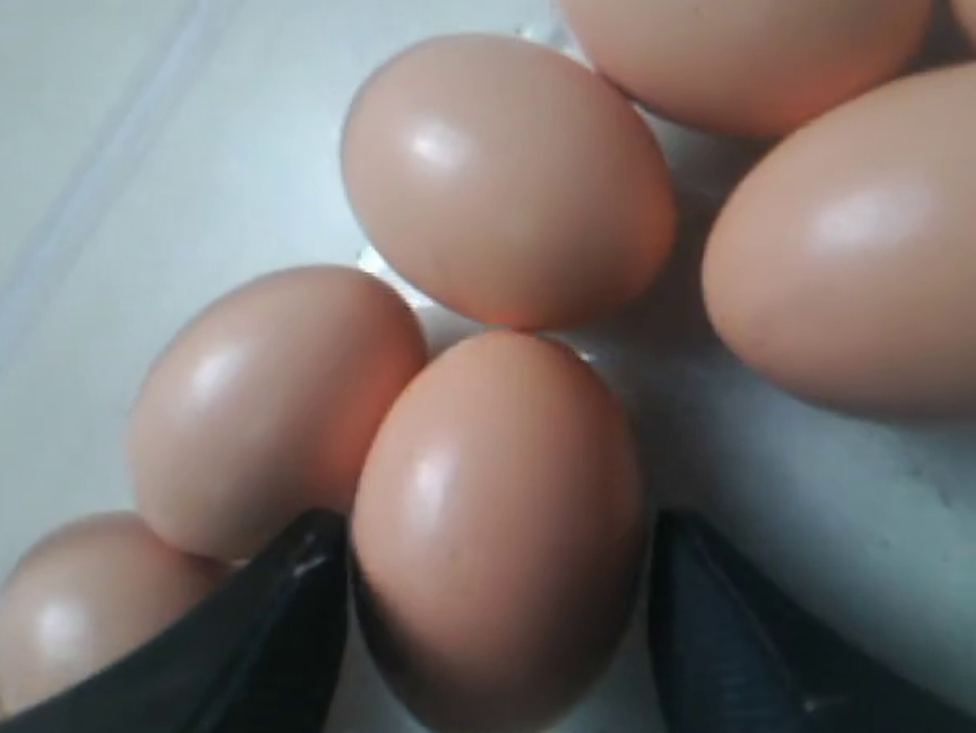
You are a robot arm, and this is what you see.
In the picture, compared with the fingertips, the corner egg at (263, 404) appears higher.
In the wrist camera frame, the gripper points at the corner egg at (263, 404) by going up.
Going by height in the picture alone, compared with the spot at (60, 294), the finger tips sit lower.
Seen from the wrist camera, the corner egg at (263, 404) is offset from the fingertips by 36 mm left.
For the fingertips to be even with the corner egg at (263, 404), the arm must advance 7 mm.
